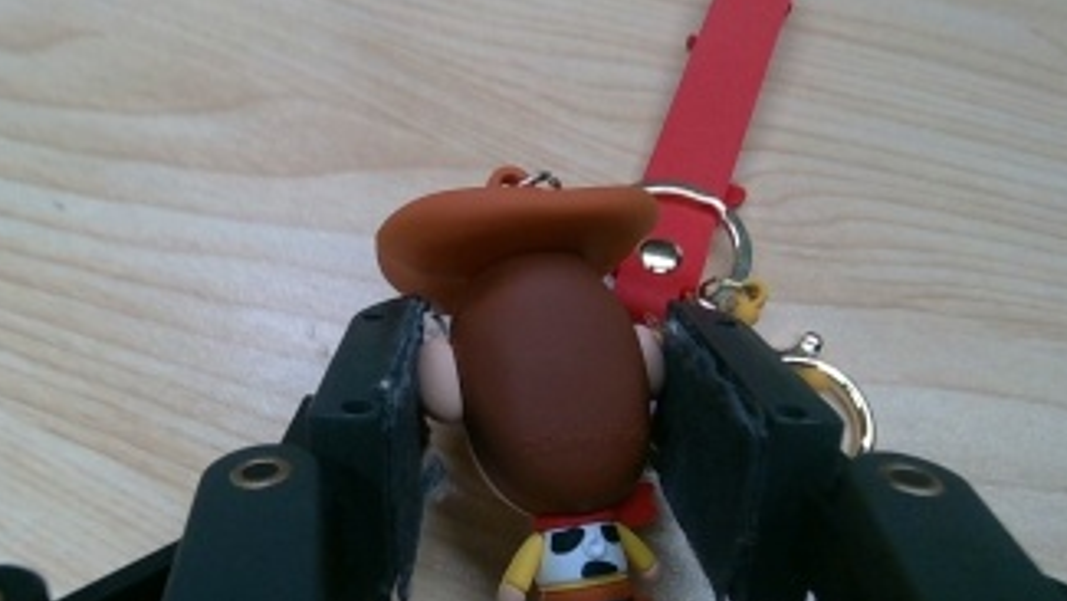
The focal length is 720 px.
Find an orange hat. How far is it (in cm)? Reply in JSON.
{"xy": [457, 228], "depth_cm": 8.7}
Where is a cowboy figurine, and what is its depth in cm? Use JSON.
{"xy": [540, 369], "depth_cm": 8.4}
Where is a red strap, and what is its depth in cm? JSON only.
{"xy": [733, 47], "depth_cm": 15.2}
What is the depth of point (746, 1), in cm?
15.7
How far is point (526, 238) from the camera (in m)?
0.089
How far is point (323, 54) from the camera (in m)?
0.165
